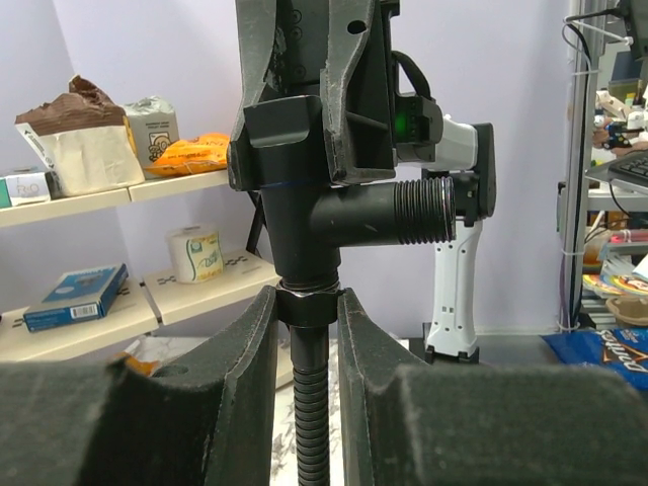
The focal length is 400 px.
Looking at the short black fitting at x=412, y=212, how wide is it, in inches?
0.7 inches.

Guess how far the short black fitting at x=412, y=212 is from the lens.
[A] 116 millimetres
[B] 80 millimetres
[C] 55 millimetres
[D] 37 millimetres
A

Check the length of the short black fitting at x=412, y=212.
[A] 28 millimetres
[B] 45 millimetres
B

